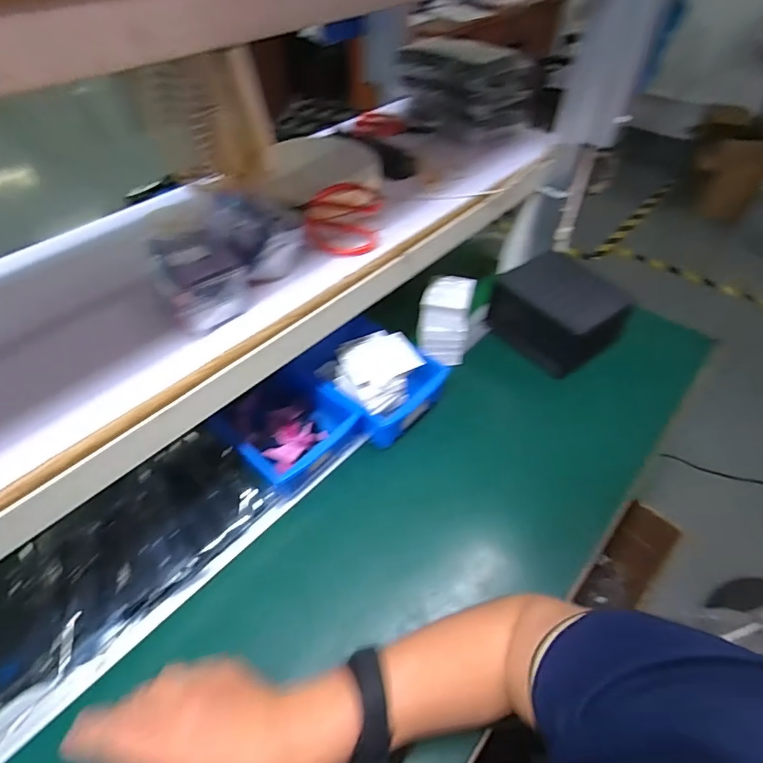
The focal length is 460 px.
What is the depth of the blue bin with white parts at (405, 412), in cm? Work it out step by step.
Edge pixels: (369, 439), (450, 369)
Real span ≈ 14.3 cm
Span in pixels = √((450 − 369)² + (439 − 369)²) = 107 px
Depth = focal length × real span ÷ span in pixels = 460 × 14.3 ÷ 107 = 61.5 cm
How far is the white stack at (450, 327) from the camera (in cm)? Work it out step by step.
Edge pixels: (456, 276), (443, 364)
Real span ≈ 13.2 cm
Span in pixels = √((456 − 443)² + (364 − 276)²) = 89 px
Depth = focal length × real span ÷ span in pixels = 460 × 13.2 ÷ 89 = 68.2 cm
